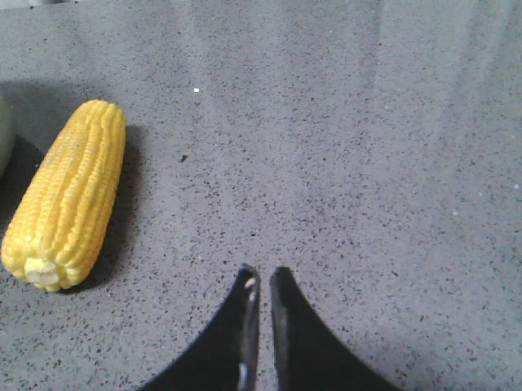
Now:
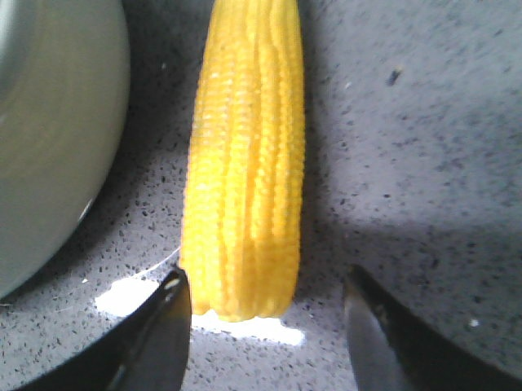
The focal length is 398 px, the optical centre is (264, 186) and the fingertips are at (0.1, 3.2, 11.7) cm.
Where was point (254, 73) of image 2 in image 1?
[84, 134]
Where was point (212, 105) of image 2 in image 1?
[54, 149]
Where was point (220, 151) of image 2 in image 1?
[52, 166]
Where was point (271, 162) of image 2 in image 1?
[85, 173]
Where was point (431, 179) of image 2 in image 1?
[200, 203]
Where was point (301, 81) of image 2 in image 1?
[118, 148]
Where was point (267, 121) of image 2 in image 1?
[87, 154]
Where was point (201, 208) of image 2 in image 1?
[30, 196]
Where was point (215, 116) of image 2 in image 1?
[54, 153]
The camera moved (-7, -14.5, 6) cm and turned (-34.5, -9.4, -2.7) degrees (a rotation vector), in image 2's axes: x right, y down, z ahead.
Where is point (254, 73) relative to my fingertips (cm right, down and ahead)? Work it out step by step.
In image 1: (84, 134)
Lens distortion: small
With the camera's turn undone = (84, 134) rotated by (34.5, 9.4, 2.7) degrees = (125, -166)
Disparity in y = -166 − 73 = -239 px
Pixels from centre = -166 − 186 = -352 px
Depth = (focal length × move down − pixels from centre × move ahead) / disparity = (398 × (-14.5) − (-352) × 6) / (-239) = (-5771 − (-2112)) / (-239) = -3659 / (-239) = 15.3 cm
Right of the camera = (x − centre x) × depth / focal length = (254 − 264) × 15.3 / 398 = -0.4 cm
Down from the camera = (y − centre y) × depth / focal length = (73 − 186) × 15.3 / 398 = -4.3 cm
From the fingertips = (right, down, depth) − fingertips = (-0.4, -4.3, 15.3) − (0.1, 3.2, 11.7) = (-0.5, -7.5, 3.6) cm
Between the fingers? no
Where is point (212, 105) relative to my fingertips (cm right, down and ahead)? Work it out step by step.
In image 1: (54, 149)
Lens distortion: small
With the camera's turn undone = (54, 149) rotated by (34.5, 9.4, 2.7) degrees = (95, -141)
Disparity in y = -141 − 105 = -246 px
Pixels from centre = -141 − 186 = -327 px
Depth = (focal length × move down − pixels from centre × move ahead) / disparity = (398 × (-14.5) − (-327) × 6) / (-246) = (-5771 − (-1962)) / (-246) = -3809 / (-246) = 15.5 cm
Right of the camera = (x − centre x) × depth / focal length = (212 − 264) × 15.5 / 398 = -2.0 cm
Down from the camera = (y − centre y) × depth / focal length = (105 − 186) × 15.5 / 398 = -3.2 cm
From the fingertips = (right, down, depth) − fingertips = (-2.0, -3.2, 15.5) − (0.1, 3.2, 11.7) = (-2.1, -6.4, 3.8) cm
Between the fingers? no
